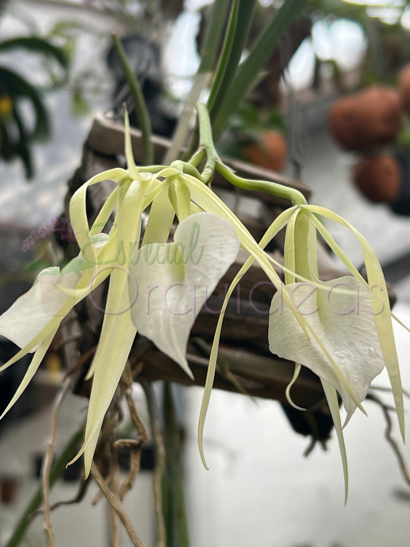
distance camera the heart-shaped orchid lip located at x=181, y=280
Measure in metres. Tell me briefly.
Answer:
0.170 meters.
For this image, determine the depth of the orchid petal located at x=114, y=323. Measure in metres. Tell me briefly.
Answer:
0.180 meters, roughly.
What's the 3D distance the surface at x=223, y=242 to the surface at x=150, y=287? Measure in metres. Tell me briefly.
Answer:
Roughly 0.025 meters in a straight line.
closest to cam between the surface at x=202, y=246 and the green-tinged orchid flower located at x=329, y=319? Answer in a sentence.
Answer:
That's the surface at x=202, y=246.
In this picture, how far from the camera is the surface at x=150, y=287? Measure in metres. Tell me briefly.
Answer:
About 0.168 meters from the camera.
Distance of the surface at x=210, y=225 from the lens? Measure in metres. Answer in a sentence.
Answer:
The camera is 0.170 meters from the surface at x=210, y=225.
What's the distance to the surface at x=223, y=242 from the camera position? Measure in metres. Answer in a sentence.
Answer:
I'd estimate 0.167 meters.
